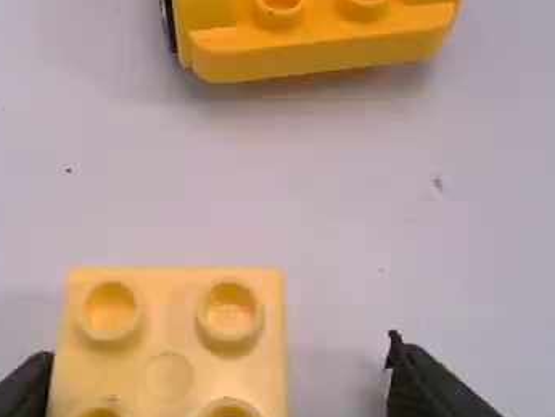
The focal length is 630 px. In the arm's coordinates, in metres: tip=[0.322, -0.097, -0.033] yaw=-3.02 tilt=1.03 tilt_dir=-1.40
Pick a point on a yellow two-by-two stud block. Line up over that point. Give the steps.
Yellow two-by-two stud block: at (169, 400)
Spot straight below the gripper: (227, 384)
Gap right in the picture ~ -0.006 m
Gap up in the picture ~ -0.004 m
Picture right, in the arm's axes = (cos(yaw), sin(yaw)) = (cos(-3.02), sin(-3.02)) = (-0.993, -0.121)
Picture up, in the arm's axes = (-sin(yaw), cos(yaw)) = (0.121, -0.993)
Move = gap right * picture right + gap up * picture up = -0.006 * (-0.993, -0.121) + (-0.004) * (0.121, -0.993) = (0.005, 0.005) m
Target = tip + move = (0.322, -0.097) + (0.005, 0.005) = (0.327, -0.092) m
Length of the move = sqrt(0.005**2 + 0.005**2) = 0.007 m
Already lined up (within 0.02 m)? 0.007 < 0.02, so yes
